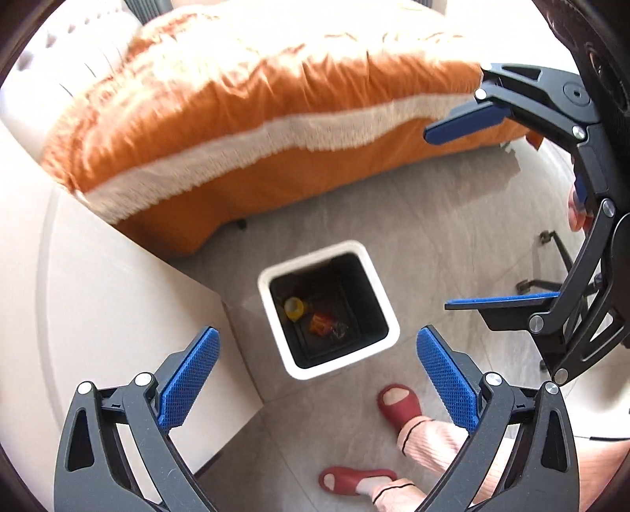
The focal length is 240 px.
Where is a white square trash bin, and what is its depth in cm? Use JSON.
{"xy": [276, 315], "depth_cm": 42.0}
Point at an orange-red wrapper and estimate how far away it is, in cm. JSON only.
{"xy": [320, 324], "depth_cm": 65.5}
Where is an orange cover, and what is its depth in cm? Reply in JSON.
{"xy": [244, 118], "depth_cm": 34.9}
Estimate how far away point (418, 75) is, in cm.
37.3
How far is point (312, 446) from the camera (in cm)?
56.8
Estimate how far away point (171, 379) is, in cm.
6.9
